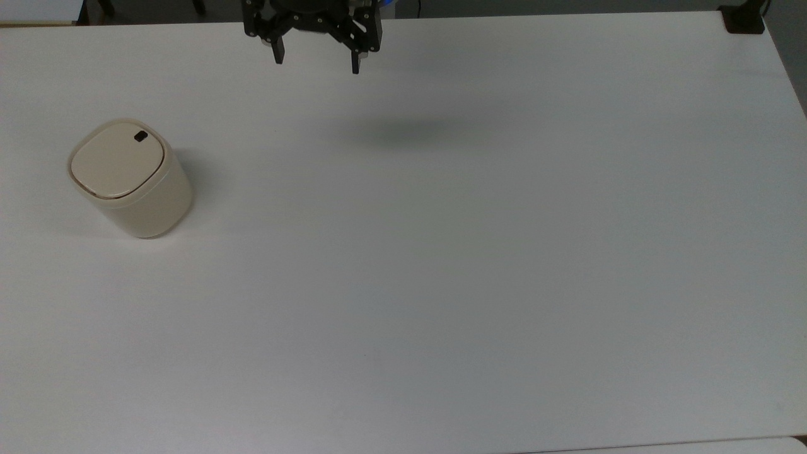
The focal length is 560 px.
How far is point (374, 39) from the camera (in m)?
0.617
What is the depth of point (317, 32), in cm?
62.1
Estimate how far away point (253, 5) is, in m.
0.595
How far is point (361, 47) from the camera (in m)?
0.636
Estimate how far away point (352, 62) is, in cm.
65.7
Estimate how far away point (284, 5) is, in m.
0.560
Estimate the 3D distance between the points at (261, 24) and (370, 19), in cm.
13.3
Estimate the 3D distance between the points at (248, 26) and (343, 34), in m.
0.108
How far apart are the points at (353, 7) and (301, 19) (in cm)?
6.0
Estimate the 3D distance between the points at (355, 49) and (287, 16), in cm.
8.3
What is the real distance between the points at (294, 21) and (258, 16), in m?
0.062
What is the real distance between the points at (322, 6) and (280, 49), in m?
0.126
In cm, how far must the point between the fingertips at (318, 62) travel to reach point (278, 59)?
4.6
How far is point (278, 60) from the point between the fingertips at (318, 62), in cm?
4.6
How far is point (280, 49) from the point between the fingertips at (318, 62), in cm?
4.6
